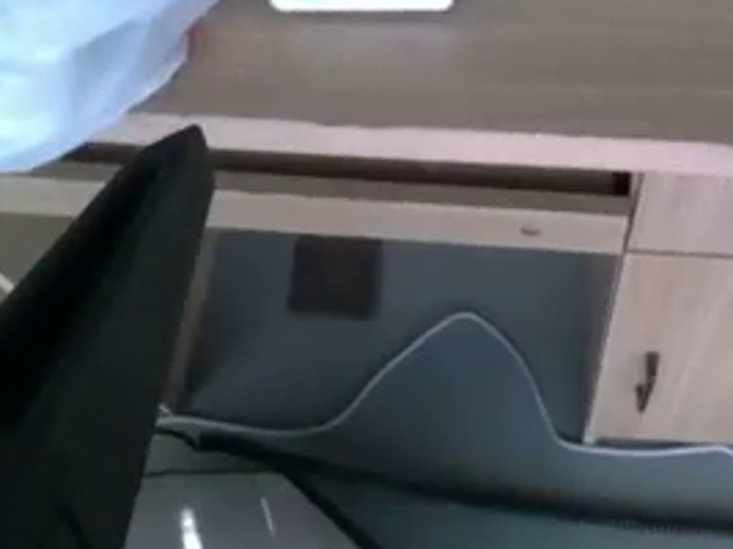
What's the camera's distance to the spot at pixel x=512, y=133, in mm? 406 mm
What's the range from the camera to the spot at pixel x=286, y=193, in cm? 53.5 cm
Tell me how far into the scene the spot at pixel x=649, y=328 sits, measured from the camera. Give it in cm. 66.0 cm
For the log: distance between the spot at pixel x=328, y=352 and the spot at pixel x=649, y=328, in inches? 21.2 in
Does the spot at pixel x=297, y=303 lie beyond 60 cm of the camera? Yes
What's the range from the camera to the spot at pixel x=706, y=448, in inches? 39.7 in
